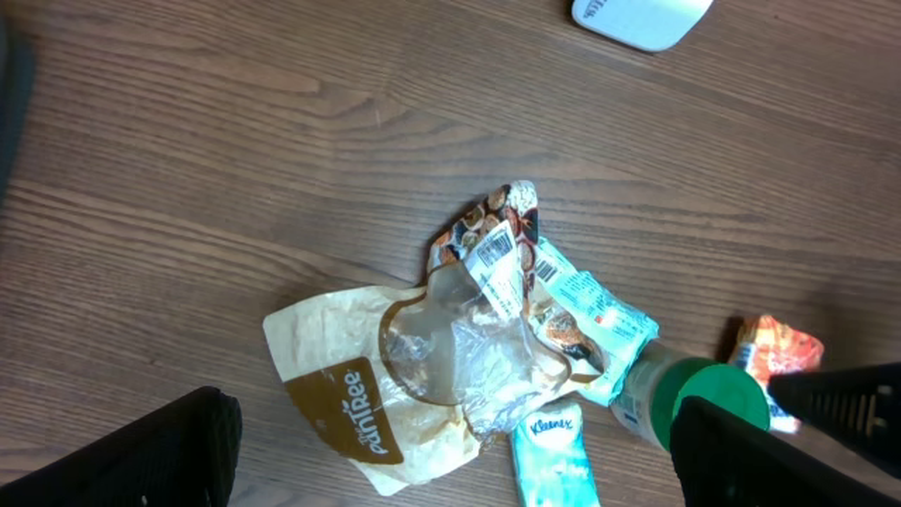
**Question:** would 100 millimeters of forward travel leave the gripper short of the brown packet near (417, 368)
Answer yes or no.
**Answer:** yes

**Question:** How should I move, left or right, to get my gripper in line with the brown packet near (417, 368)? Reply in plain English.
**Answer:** Confirmed: left.

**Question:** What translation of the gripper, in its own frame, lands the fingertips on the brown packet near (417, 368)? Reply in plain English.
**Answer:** Move 21 millimeters left, 112 millimeters down and 149 millimeters forward.

